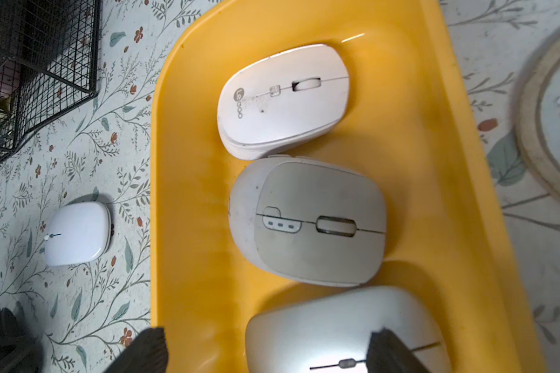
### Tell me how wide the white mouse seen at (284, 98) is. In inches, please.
roughly 2.3 in

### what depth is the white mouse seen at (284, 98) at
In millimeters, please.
Roughly 191 mm.

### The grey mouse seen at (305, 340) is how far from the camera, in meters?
About 0.160 m from the camera.

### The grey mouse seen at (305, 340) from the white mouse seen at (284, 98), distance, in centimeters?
That's roughly 12.6 cm.

